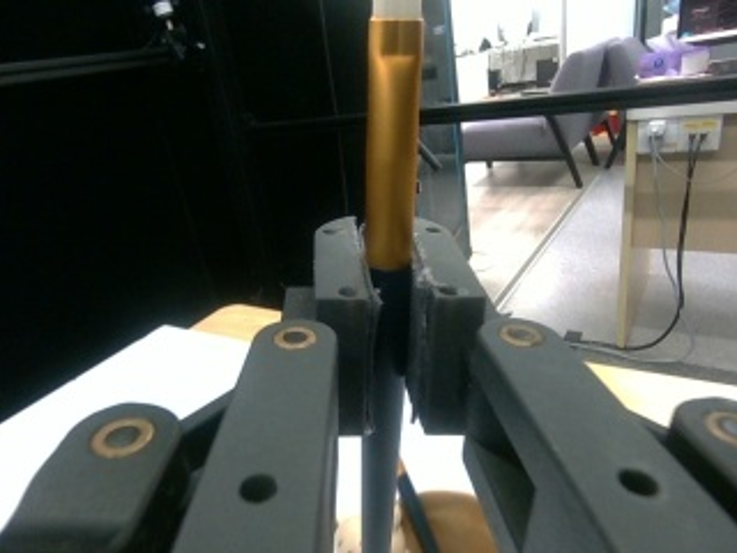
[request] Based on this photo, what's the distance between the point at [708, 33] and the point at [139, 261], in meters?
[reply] 1.646 m
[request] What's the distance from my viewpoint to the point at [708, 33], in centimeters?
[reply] 139.3 cm
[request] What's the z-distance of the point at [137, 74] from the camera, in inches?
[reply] 48.6 in
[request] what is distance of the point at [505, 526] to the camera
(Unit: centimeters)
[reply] 6.9 cm
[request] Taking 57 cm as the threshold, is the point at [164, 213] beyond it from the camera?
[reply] yes
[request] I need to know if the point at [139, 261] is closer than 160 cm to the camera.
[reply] yes
